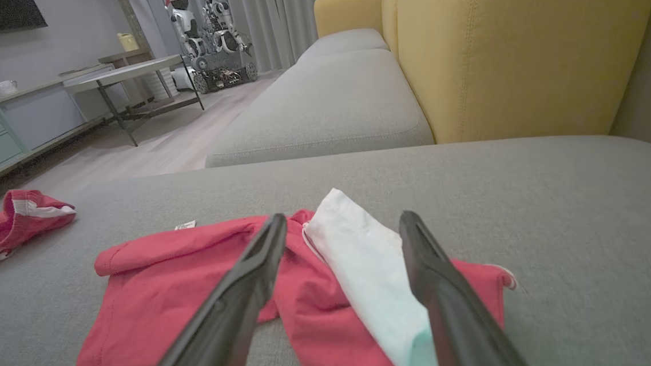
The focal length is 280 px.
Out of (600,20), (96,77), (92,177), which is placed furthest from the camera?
(96,77)

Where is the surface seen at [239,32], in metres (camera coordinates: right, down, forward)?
(-1.045, -1.832, 3.558)

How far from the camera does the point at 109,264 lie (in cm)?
28.7

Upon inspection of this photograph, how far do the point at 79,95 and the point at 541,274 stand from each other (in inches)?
117.87

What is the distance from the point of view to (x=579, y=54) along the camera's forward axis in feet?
1.405

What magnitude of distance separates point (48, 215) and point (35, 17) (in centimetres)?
293.3

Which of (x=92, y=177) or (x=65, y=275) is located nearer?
(x=65, y=275)

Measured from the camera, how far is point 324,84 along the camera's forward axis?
3.046ft

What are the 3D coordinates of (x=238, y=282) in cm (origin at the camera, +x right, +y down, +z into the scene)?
(-2.4, 2.7, 7.7)

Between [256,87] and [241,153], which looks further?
[256,87]

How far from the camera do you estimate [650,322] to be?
166 mm

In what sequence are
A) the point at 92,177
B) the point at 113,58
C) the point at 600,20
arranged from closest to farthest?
1. the point at 600,20
2. the point at 92,177
3. the point at 113,58

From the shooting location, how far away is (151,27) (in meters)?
3.583

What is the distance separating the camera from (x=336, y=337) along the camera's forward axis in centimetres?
17.3

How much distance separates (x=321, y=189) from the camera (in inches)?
14.61

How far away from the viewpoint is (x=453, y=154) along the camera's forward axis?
403mm

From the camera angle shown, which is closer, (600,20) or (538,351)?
(538,351)

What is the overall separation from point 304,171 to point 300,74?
2.845 feet

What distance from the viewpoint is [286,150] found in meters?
0.652

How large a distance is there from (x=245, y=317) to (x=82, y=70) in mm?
3210

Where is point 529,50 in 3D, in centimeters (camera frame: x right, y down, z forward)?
(32.6, -21.3, 43.8)

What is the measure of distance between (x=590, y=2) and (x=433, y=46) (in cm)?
27.7

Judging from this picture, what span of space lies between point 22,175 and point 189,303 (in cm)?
267.8
